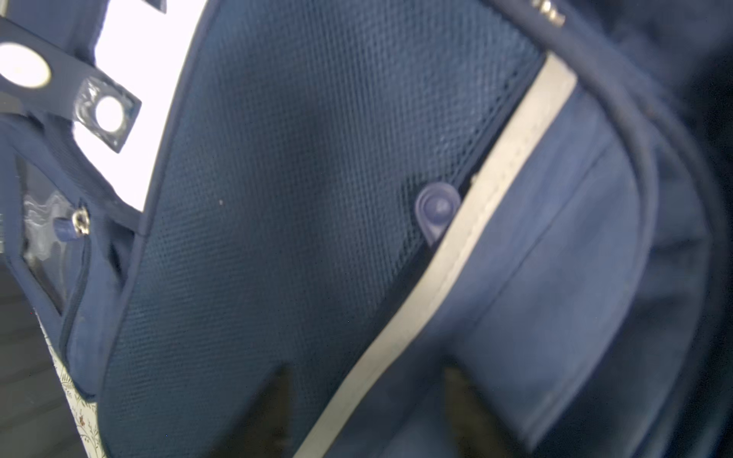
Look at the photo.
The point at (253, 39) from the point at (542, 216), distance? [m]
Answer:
~0.104 meters.
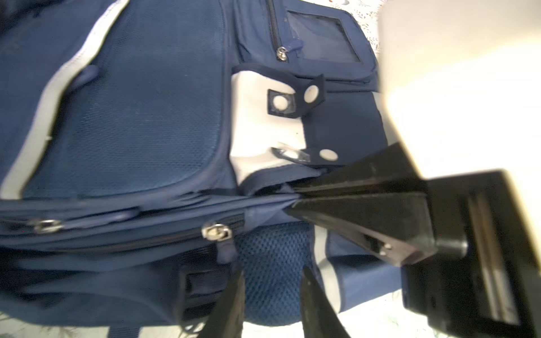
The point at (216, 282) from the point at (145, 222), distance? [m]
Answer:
~0.056 meters.
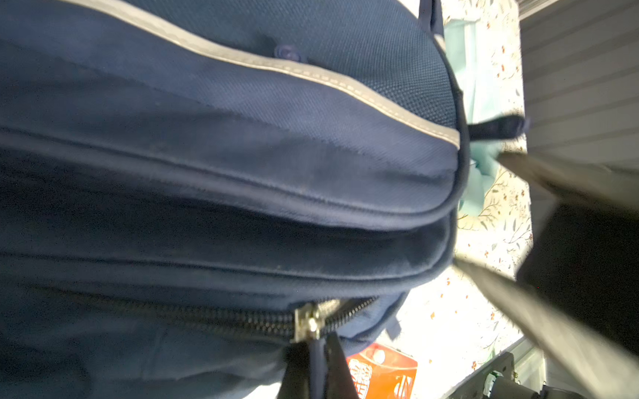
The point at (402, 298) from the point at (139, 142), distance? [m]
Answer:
~0.111 meters.
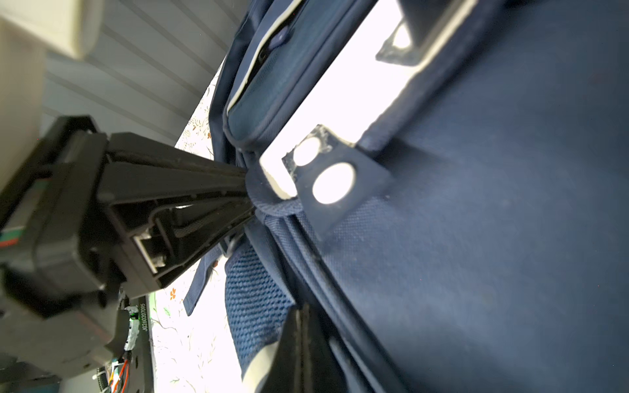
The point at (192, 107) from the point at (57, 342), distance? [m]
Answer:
~0.516 meters.
